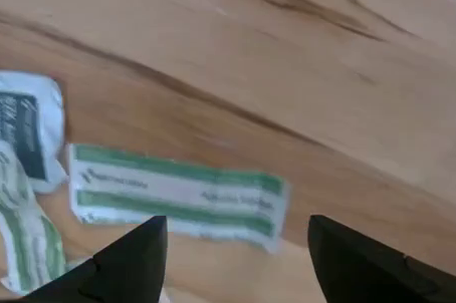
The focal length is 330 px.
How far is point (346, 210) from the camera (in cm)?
12.7
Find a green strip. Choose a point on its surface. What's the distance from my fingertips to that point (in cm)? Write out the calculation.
Where the fingertips would meet: pixel (243, 226), depth: about 10.9 cm
Green strip: pixel (88, 198), depth: about 13.8 cm
Forward = object depth - fingertip depth = 13.8 - 10.9 = 2.9 cm
Right of the fingertips: about -6.3 cm
Down from the fingertips: about -0.7 cm
Total distance = sqrt(forward^2 + right^2 + down^2) = sqrt(2.9^2 + (-6.3)^2 + (-0.7)^2) = 7.0 cm
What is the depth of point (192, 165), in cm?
12.6
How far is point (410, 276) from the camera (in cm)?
6.4
